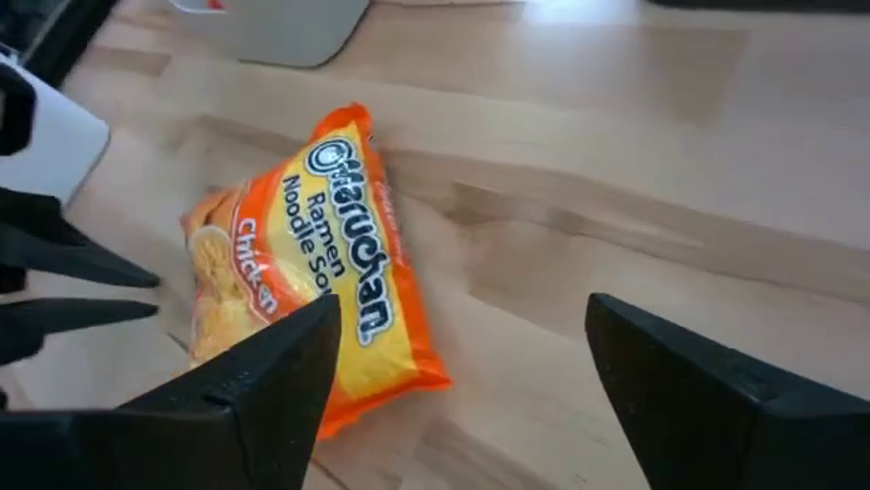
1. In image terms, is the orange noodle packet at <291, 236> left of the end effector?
Yes.
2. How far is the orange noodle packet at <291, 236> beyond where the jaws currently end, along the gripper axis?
8.0 cm.
